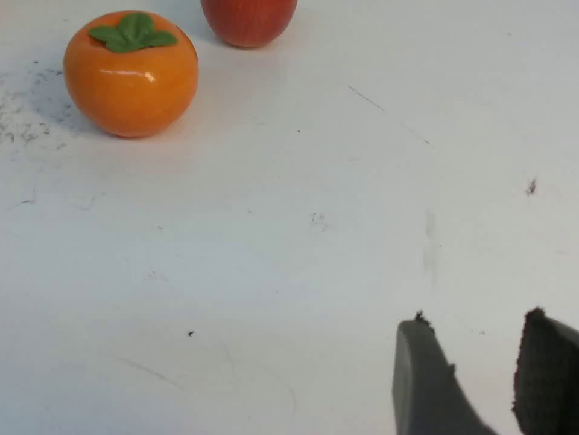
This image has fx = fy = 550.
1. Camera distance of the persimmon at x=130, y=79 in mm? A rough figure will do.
318 millimeters.
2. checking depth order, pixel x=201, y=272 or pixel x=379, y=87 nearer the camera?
Pixel x=201, y=272.
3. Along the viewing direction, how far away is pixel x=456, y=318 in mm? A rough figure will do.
281 millimeters.
